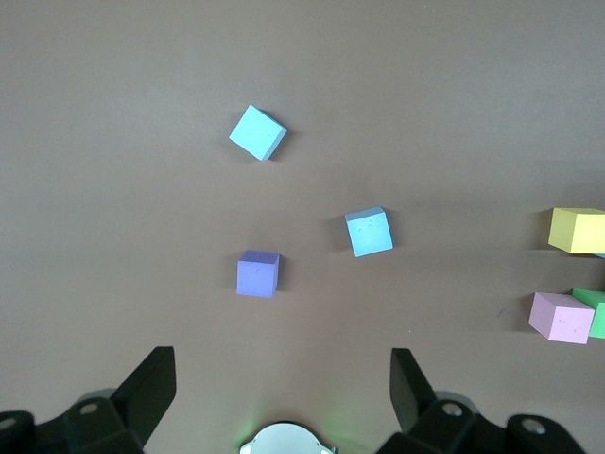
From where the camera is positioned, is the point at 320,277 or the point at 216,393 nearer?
the point at 320,277

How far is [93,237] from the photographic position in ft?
2.19

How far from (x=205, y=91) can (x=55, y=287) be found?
47.0cm

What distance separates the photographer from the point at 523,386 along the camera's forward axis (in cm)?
67.7

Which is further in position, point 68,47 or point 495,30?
point 68,47

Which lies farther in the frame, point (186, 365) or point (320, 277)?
point (186, 365)

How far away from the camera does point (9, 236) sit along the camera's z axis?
2.222ft

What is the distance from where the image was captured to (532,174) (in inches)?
23.34

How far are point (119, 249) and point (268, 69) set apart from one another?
415 mm

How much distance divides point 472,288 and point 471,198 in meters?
0.16

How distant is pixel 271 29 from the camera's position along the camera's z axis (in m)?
0.57

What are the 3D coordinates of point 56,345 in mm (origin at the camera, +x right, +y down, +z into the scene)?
(-496, 228, 722)

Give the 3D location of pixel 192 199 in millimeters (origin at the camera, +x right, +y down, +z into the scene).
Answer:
(-197, -56, 639)

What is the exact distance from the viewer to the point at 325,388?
70.5 centimetres

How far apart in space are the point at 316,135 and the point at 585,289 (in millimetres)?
529

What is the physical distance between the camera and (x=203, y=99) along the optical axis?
60.1 centimetres

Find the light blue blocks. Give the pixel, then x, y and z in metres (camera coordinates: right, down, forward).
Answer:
[370,231], at (0.100, 0.000, 0.570)

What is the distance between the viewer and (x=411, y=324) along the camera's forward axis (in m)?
0.66
